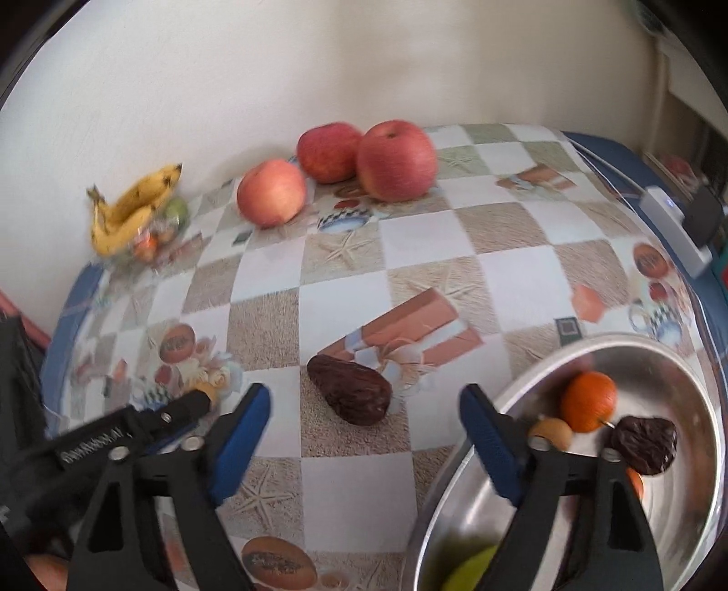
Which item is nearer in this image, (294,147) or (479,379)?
(479,379)

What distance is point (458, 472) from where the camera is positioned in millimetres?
102

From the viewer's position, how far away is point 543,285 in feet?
0.536

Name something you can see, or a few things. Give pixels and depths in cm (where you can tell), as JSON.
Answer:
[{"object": "dark wrinkled date", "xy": [349, 396], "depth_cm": 13.3}, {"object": "steel bowl", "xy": [683, 523]}]

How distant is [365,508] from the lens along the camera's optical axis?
0.417 ft

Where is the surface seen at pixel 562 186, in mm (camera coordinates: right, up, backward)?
(216, 137, -222)

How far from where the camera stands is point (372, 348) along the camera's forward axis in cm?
17.3

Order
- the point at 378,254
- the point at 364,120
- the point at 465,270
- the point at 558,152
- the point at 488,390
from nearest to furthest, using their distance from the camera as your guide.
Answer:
1. the point at 488,390
2. the point at 465,270
3. the point at 378,254
4. the point at 558,152
5. the point at 364,120

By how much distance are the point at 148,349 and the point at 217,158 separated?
0.960 feet

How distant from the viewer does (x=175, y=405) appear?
13.0cm

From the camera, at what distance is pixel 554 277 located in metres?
0.164

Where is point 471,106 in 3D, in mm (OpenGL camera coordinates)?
(150, 285, -285)

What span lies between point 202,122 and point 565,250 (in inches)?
18.06

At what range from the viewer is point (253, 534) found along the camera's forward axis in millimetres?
125

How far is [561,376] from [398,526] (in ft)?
0.388

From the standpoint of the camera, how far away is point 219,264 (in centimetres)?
25.2

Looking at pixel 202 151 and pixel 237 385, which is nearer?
pixel 237 385

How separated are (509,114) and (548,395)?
1.272 feet
